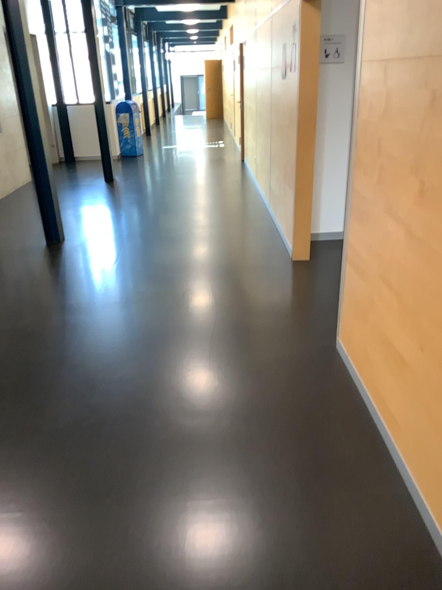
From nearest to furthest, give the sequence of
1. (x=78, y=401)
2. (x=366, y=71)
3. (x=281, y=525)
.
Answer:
(x=281, y=525) → (x=366, y=71) → (x=78, y=401)

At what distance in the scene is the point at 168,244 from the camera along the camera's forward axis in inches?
190

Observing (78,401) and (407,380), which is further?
(78,401)

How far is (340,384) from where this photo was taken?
2576 mm

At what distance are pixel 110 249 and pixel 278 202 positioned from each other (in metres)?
1.72

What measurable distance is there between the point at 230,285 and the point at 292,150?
3.99 feet

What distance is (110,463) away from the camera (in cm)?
212

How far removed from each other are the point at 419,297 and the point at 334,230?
121 inches

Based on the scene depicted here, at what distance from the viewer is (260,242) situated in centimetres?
482

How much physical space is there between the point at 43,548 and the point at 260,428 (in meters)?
1.02

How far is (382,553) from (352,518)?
0.52 feet

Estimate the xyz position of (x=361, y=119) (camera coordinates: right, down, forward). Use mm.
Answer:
(645, -769, 2240)

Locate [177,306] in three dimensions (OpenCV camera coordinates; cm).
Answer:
(-31, 13, 354)

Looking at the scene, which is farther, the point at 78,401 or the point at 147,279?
the point at 147,279

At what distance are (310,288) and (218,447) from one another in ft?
6.18

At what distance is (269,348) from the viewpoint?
2.98 m

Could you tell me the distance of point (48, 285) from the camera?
3.94 metres

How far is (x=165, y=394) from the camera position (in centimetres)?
258

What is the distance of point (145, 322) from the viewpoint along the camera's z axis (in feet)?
10.9

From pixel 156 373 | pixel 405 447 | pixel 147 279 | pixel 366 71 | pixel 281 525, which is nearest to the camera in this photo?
pixel 281 525

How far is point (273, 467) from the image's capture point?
6.78ft

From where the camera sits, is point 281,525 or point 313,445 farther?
point 313,445

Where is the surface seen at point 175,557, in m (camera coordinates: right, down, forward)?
(-0.16, 0.93, 1.69)
